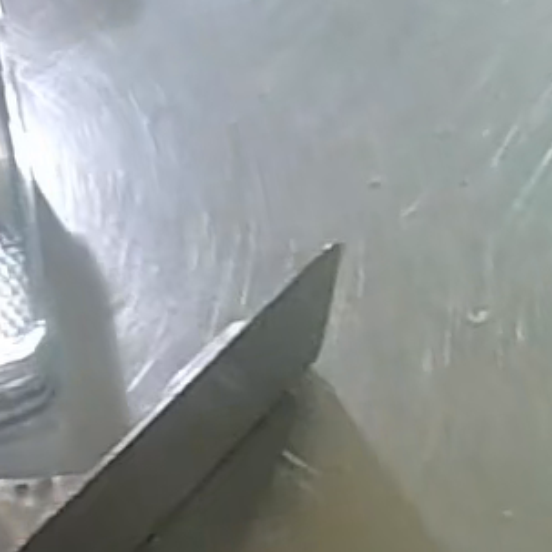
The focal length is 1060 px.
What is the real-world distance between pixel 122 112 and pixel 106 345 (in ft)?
0.524

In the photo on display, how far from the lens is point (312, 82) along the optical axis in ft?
2.195

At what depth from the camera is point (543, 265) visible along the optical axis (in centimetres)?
59.7

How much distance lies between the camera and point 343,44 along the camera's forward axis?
2.247 ft

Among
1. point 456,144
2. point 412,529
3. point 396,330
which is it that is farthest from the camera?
point 456,144

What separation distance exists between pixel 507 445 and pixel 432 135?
20.0 centimetres

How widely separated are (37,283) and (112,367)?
6.4 centimetres

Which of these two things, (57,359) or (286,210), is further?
(286,210)

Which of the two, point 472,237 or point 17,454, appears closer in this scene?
point 17,454

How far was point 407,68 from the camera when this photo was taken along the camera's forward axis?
0.675 meters

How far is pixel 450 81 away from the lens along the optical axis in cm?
66.7

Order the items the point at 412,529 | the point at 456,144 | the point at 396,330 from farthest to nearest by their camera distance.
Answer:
the point at 456,144 > the point at 396,330 > the point at 412,529

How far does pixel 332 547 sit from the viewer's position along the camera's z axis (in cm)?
51.7

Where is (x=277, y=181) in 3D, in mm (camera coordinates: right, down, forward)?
(1, -56, 627)

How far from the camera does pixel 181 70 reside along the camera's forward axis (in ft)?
2.189

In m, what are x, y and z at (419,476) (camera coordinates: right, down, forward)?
(0.070, 0.097, 0.529)

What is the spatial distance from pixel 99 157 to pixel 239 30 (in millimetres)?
141

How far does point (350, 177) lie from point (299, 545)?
22.1cm

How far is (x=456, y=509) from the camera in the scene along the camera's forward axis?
1.715 feet

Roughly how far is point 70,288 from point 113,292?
0.024 metres

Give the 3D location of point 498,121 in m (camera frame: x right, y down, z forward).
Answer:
(0.135, -0.094, 0.646)

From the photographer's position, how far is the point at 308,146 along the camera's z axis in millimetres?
642

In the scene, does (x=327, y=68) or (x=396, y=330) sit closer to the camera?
(x=396, y=330)
